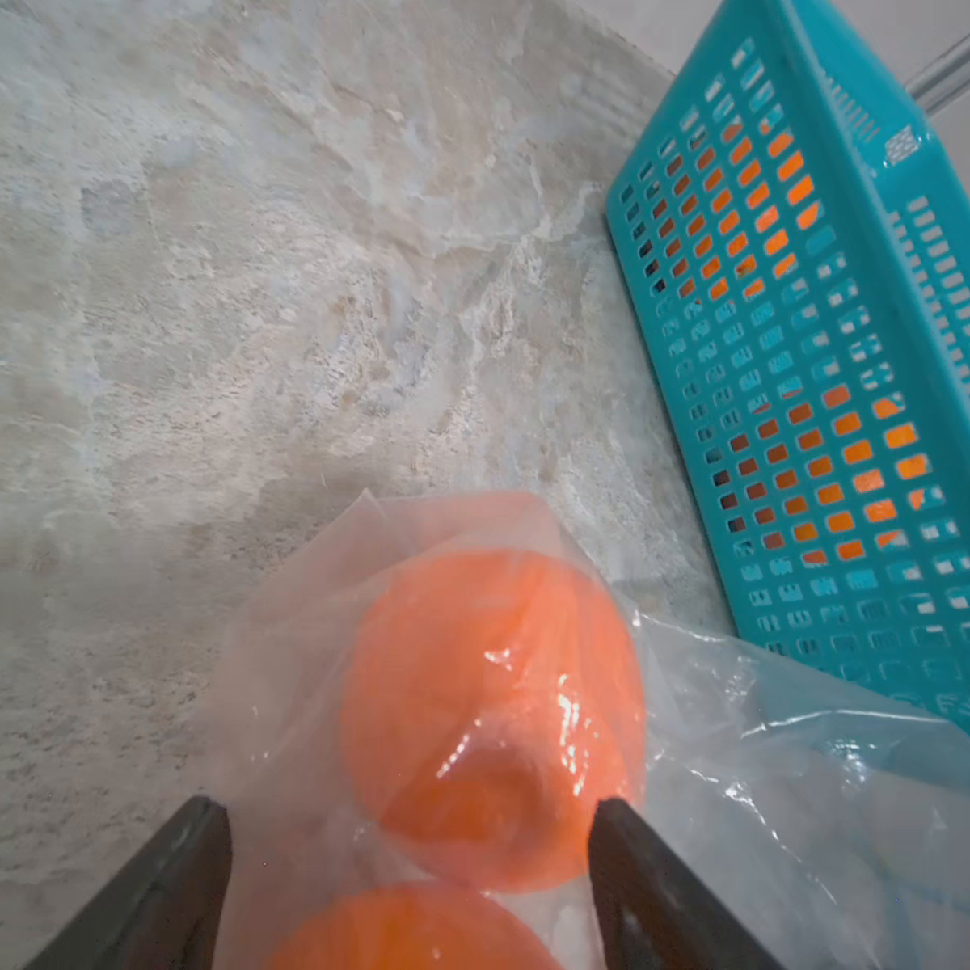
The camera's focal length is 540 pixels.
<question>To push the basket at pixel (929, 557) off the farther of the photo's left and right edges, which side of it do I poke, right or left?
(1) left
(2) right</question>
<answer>(2)</answer>
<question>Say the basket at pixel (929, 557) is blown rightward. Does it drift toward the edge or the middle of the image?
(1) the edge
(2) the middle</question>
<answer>(1)</answer>
